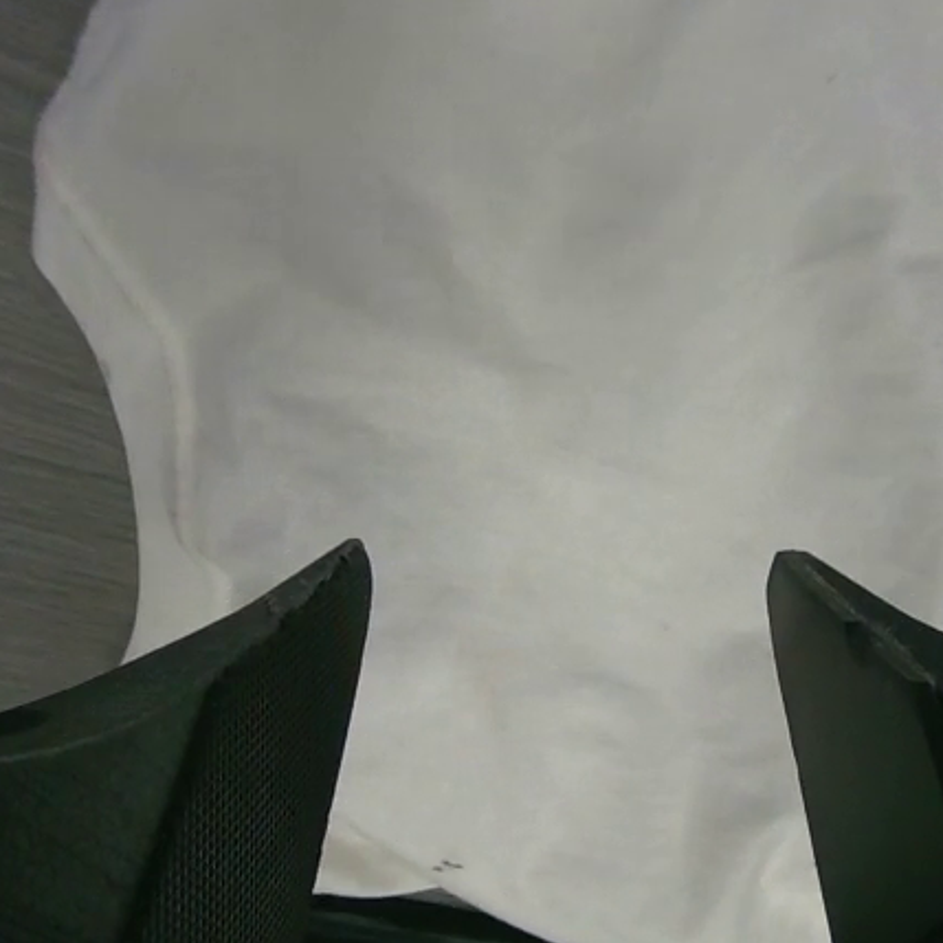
find the forward offset of the cloth at pixel (x=590, y=269) from the fingertips along the gripper's pointing direction
(Unit: inches) Roughly is fine. Digits only.
4

